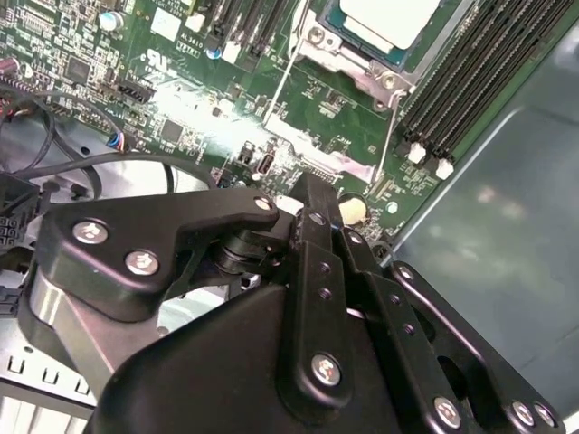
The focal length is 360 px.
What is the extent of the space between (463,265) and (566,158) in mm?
67

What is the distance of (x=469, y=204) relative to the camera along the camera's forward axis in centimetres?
20.1

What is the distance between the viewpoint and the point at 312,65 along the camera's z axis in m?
0.20

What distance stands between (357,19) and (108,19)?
12.6 cm

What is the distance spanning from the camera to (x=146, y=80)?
20.1cm

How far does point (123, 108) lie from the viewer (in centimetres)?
21.0

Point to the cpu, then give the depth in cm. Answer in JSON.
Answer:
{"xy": [388, 16], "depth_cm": 17.6}

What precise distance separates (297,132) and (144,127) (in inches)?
3.63

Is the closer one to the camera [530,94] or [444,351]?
[444,351]

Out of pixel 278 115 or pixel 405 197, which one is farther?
pixel 405 197

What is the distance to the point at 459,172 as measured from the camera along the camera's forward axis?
22.0cm

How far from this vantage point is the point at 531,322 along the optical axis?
13.9 cm

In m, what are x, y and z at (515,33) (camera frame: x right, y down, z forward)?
(0.119, -0.095, 0.185)

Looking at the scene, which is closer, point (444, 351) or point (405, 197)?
point (444, 351)

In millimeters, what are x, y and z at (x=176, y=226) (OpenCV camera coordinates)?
(-27, 3, 85)

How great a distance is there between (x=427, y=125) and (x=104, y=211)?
186 millimetres

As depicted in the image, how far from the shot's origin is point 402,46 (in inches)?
7.20

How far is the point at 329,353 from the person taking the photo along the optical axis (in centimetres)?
6.7
